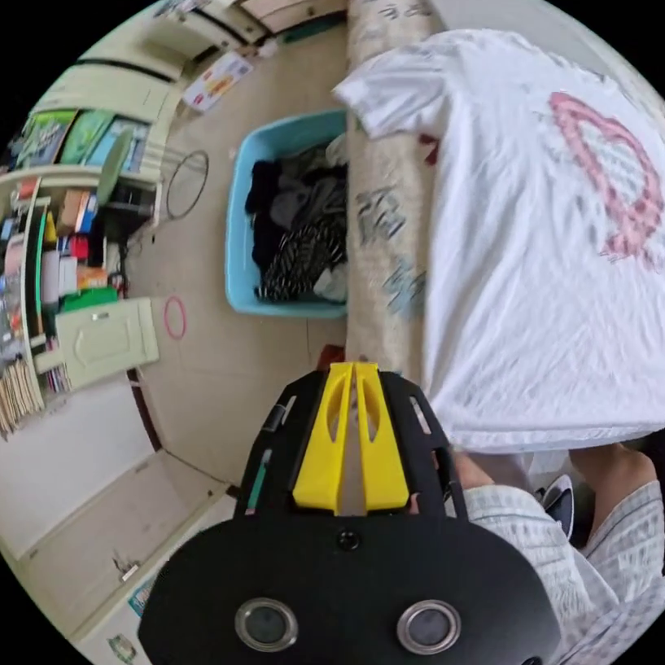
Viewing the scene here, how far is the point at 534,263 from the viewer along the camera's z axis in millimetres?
250

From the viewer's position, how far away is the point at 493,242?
265mm

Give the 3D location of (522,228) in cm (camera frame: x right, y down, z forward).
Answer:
(27.0, -16.3, 24.4)

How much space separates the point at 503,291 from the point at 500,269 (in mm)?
32

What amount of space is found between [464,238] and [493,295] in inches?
3.58

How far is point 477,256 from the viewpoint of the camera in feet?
0.909

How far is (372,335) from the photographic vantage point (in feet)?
1.206

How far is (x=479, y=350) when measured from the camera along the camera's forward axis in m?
0.283

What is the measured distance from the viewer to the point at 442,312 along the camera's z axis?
0.995 ft

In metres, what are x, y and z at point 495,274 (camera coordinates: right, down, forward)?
(0.222, -0.087, 0.263)

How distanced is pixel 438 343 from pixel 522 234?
0.704 feet

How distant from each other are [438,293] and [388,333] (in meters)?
0.098

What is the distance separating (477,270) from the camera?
0.277 m

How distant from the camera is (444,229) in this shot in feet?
0.927

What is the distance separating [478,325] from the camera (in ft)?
0.915

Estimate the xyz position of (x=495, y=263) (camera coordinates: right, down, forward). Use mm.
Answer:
(224, -104, 264)

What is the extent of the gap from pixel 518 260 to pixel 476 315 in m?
0.110

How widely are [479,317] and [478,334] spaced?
23mm
